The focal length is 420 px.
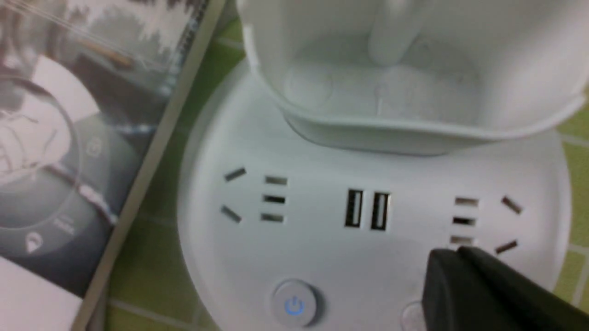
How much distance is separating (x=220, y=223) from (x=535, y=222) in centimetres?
10.4

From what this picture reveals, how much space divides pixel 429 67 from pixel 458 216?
5.0 centimetres

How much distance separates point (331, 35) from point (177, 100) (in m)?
0.056

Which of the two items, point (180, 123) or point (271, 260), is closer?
point (271, 260)

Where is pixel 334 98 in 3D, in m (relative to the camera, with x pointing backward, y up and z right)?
(-0.140, 0.025, 0.010)

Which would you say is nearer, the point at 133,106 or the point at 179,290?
the point at 133,106

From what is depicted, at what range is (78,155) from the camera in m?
0.137

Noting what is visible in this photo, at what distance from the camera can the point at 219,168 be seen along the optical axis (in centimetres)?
14.2

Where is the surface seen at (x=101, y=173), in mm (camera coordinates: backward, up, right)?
(-137, 0, -66)

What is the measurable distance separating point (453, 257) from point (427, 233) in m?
0.035

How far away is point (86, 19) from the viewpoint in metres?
0.134

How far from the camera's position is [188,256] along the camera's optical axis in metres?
0.147

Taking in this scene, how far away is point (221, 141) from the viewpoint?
14.1 cm

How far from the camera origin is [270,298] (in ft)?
0.466

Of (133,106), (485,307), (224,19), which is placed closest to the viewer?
(485,307)

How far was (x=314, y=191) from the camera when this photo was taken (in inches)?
5.50

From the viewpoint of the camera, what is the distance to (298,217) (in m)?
0.141

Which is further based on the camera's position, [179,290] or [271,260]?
[179,290]

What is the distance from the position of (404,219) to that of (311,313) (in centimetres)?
4.5

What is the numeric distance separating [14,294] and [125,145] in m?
0.063

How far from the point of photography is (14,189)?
0.139m

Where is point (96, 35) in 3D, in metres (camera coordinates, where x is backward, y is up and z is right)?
(-0.134, 0.044, -0.066)

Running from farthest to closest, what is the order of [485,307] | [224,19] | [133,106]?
[224,19] → [133,106] → [485,307]
